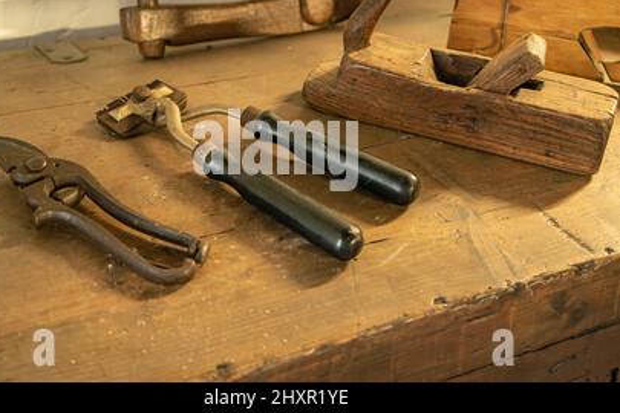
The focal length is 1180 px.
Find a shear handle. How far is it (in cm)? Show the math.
Position in the image: (104, 239)
Edge pixels: (28, 196), (184, 282)
Size in pixels = √((184 - 28)² + (282 - 196)²) = 178 px
Real size ≈ 11.6 cm
Distance from the camera = focal length × real size / size in pixels = 1180 × 11.6 / 178 = 76.9 cm
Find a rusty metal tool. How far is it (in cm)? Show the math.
Position in the image: (216, 167)
Edge pixels: (115, 100), (360, 250)
Size in pixels = √((360 - 115)² + (250 - 100)²) = 287 px
Real size ≈ 19.9 cm
Distance from the camera = focal length × real size / size in pixels = 1180 × 19.9 / 287 = 81.8 cm
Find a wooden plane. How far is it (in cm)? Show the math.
Position in the image: (466, 95)
Edge pixels: (322, 65), (610, 129)
Size in pixels = √((610 - 322)² + (129 - 65)²) = 295 px
Real size ≈ 22.6 cm
Distance from the camera = focal length × real size / size in pixels = 1180 × 22.6 / 295 = 90.4 cm
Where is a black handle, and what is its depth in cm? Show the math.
Position in the image: (339, 164)
Edge pixels: (244, 115), (417, 195)
Size in pixels = √((417 - 244)² + (195 - 115)²) = 191 px
Real size ≈ 13.6 cm
Distance from the camera = focal length × real size / size in pixels = 1180 × 13.6 / 191 = 84.0 cm
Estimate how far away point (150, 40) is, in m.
1.05
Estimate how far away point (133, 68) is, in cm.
106.9
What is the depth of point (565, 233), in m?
0.82
